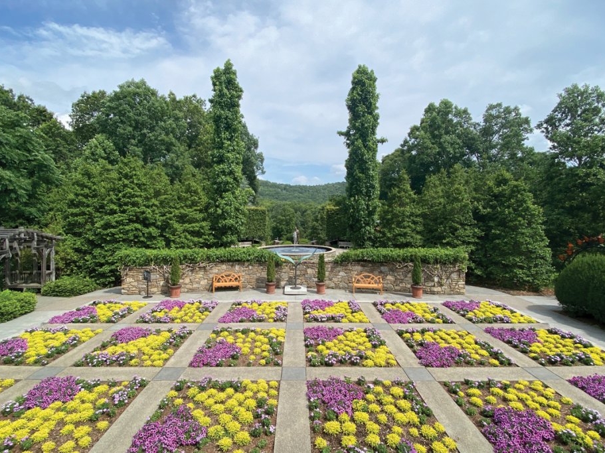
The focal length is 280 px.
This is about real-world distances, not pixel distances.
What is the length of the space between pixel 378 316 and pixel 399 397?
4466mm

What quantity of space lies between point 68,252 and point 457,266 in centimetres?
1864

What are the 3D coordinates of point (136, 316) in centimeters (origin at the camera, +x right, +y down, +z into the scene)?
(-568, 308, 926)

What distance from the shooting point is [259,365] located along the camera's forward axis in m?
6.27

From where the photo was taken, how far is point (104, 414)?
179 inches

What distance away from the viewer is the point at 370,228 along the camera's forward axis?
1732 centimetres

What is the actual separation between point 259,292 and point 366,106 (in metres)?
13.2

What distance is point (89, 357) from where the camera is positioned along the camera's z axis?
20.8ft

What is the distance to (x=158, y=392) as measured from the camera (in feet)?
17.0

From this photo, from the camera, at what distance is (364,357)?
6684 mm

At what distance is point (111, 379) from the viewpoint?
5.58 meters

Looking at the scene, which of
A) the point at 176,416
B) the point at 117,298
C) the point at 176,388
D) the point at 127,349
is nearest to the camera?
the point at 176,416

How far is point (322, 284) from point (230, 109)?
10.8 metres

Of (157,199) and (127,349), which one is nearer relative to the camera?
(127,349)

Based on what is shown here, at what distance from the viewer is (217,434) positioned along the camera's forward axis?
412cm

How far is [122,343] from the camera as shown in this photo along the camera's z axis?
7235 mm

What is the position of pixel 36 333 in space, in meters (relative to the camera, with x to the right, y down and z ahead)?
(-7.62, 3.07, 7.65)

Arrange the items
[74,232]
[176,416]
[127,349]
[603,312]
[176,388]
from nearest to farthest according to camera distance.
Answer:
[176,416] < [176,388] < [127,349] < [603,312] < [74,232]

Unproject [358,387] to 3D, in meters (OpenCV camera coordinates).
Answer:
(1.08, 3.14, 5.45)

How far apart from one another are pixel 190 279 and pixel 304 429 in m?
9.65

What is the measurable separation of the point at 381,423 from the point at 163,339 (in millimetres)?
5869

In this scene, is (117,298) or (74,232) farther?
(74,232)

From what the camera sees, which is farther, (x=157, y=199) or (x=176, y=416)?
(x=157, y=199)
